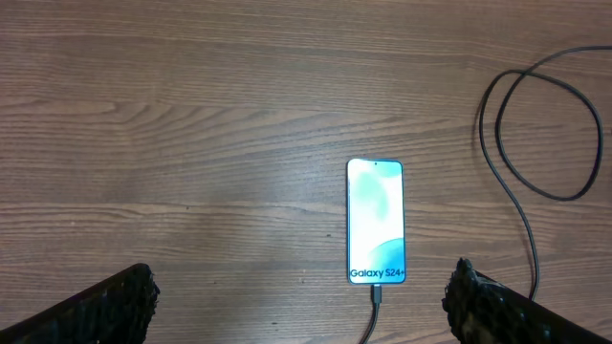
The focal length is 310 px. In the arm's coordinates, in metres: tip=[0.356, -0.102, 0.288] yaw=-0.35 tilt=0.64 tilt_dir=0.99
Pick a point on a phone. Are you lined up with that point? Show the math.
Phone: pixel (375, 182)
Going straight down, the gripper lands at: (264, 239)
Offset right in the image ≈ 0.141 m
Offset up in the image ≈ 0.075 m
Image right, in the arm's axes = (cos(yaw), sin(yaw)) = (cos(-0.35), sin(-0.35)) = (0.939, -0.343)
Image up, in the arm's axes = (-sin(yaw), cos(yaw)) = (0.343, 0.939)
Move = offset right × image right + offset up × image up = 0.141 × (0.939, -0.343) + 0.075 × (0.343, 0.939) = (0.158, 0.022) m
Goal = tip + move = (0.356, -0.102) + (0.158, 0.022) = (0.514, -0.080) m
Distance to move = √(0.158² + 0.022²) = 0.160 m
Lined up (within 0.02 m)? 0.160 ≥ 0.02, so no
